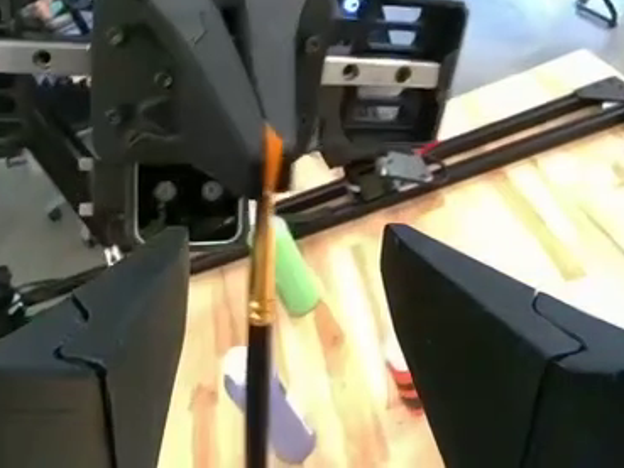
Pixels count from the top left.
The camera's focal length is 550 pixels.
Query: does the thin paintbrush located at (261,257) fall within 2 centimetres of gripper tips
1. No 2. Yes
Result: 2
